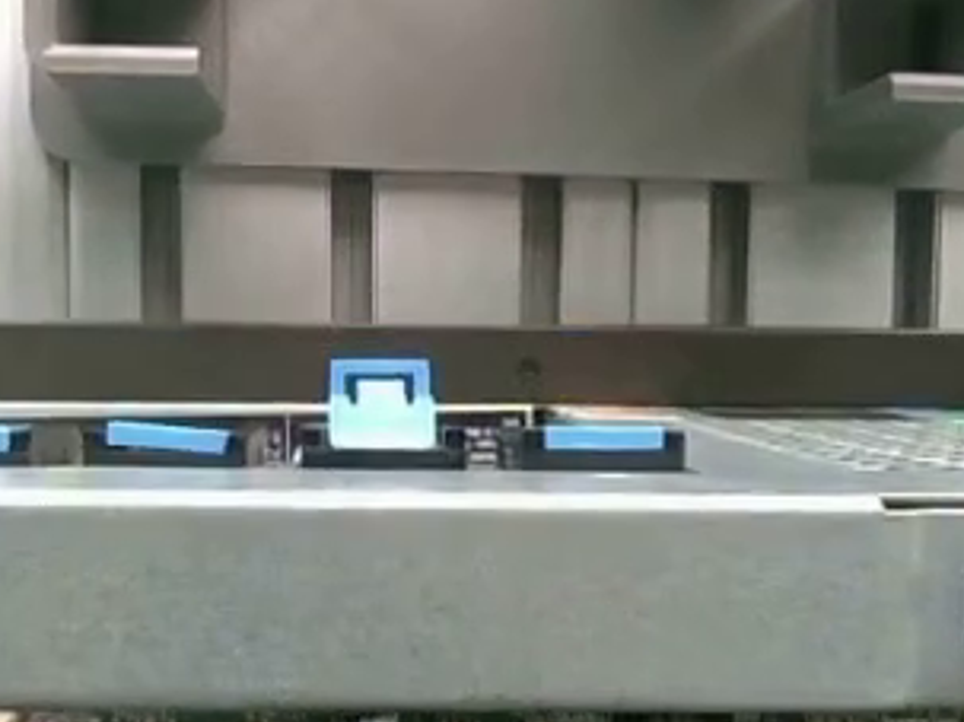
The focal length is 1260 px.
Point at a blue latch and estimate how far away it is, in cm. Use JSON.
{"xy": [383, 405], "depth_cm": 13.1}
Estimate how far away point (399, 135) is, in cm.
25.7
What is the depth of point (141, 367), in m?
0.248
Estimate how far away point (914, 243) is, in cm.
26.6
